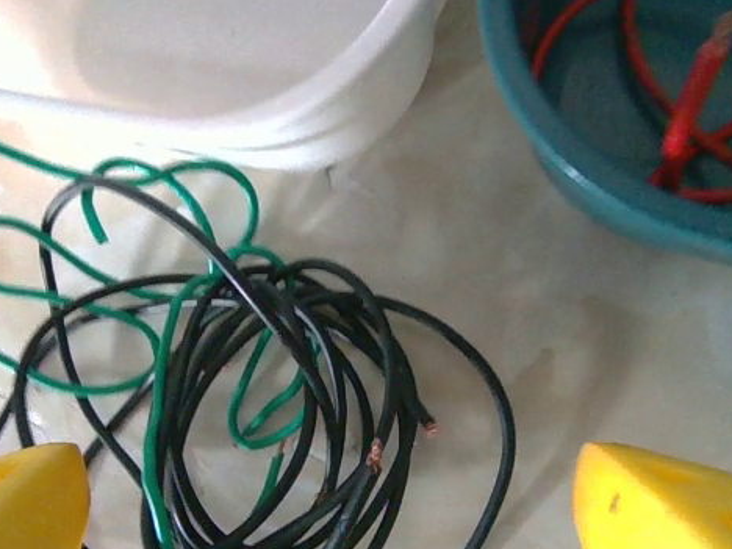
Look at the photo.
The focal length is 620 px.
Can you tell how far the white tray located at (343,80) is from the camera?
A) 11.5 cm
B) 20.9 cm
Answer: A)
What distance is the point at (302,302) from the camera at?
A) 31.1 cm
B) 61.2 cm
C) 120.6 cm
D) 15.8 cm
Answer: D)
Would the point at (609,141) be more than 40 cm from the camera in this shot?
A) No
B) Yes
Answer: A)
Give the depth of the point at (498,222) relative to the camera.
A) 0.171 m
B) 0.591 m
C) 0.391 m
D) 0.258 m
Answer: A)
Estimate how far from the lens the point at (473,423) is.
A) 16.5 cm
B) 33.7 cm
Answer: A)
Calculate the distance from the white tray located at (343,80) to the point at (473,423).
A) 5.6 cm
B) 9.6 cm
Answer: B)
